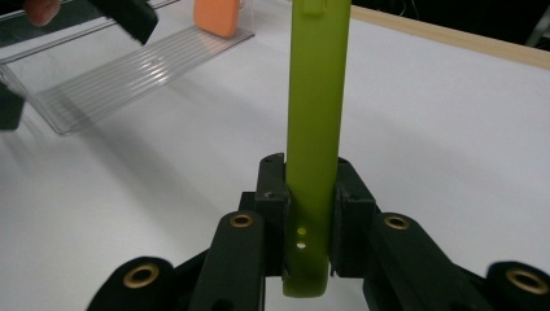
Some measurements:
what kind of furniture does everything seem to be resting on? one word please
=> table
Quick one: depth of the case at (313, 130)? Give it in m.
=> 0.077 meters.
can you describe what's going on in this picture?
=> a dark gripper is holding a long, flat green object upright between its two jaws. behind it there's a clear ribbed tray with an orange object at its far end, all on a white surface. part of another dark gripper and a fingertip show at the upper left.
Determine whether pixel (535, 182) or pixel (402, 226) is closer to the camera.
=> Pixel (402, 226).
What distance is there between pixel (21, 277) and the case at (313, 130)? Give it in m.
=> 0.202 meters.
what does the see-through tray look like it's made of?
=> clear plastic
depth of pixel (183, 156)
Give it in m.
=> 0.227 meters.
